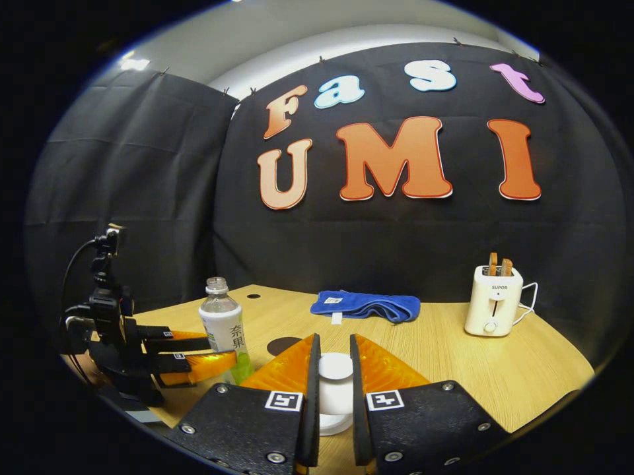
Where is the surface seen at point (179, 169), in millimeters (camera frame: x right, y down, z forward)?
(-709, -392, 858)

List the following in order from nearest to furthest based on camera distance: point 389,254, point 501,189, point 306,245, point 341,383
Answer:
point 341,383 < point 501,189 < point 389,254 < point 306,245

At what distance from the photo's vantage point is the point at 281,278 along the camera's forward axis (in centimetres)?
81.2

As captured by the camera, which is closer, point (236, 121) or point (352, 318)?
point (352, 318)

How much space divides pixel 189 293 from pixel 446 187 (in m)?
1.127

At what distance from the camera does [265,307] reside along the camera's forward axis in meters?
0.635

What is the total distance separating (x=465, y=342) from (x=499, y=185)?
44.7 centimetres

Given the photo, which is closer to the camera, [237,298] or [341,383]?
[341,383]

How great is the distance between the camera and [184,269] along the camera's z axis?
85.2cm

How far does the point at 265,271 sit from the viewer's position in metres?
0.852

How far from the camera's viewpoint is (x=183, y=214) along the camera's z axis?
0.875 meters

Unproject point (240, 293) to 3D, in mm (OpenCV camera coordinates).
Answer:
(-312, 256, 788)

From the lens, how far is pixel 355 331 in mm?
448

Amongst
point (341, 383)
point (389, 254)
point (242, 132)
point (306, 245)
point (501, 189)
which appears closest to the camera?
point (341, 383)

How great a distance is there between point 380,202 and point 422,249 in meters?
0.195

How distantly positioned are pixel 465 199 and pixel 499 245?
173 millimetres

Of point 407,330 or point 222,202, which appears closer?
point 407,330

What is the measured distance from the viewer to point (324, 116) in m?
0.664

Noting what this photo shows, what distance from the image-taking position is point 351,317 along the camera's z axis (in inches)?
20.75

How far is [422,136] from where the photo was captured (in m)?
0.484

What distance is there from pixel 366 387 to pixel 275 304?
63.4cm

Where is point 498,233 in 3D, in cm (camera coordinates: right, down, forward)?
(47.2, -1.7, 40.2)

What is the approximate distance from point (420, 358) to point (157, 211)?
1131 millimetres
